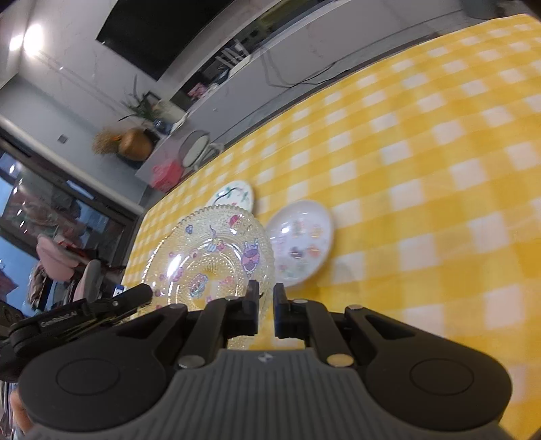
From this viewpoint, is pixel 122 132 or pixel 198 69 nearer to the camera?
pixel 198 69

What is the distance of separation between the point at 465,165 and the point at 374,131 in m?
0.12

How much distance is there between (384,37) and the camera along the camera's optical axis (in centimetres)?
102.9

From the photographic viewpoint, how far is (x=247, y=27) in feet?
4.29

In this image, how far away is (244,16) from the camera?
1238 millimetres

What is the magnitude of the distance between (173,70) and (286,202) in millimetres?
1945

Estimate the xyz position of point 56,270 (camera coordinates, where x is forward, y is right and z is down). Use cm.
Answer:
(138.6, -156.1, 31.0)

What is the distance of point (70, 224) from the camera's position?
93.18 inches

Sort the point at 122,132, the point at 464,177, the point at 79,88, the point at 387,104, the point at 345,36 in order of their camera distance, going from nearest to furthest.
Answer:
the point at 464,177
the point at 387,104
the point at 345,36
the point at 79,88
the point at 122,132

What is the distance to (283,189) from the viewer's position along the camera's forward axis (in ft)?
1.08

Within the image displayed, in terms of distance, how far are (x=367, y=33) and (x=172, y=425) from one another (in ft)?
5.37

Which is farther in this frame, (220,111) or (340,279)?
(220,111)

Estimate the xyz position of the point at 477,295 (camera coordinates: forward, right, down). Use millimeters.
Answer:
(125, 146, 46)

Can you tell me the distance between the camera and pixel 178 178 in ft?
6.97

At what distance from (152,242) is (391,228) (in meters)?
0.57

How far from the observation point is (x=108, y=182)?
2.36 meters

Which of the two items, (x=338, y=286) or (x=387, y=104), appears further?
(x=387, y=104)

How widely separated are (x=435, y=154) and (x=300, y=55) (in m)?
1.44

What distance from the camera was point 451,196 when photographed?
0.17m

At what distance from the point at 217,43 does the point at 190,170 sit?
1070 millimetres

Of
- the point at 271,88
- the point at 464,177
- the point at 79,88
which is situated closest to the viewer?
the point at 464,177

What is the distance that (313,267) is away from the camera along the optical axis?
0.23 metres

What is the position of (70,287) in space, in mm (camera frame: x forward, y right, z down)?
(1713, -1738, 520)
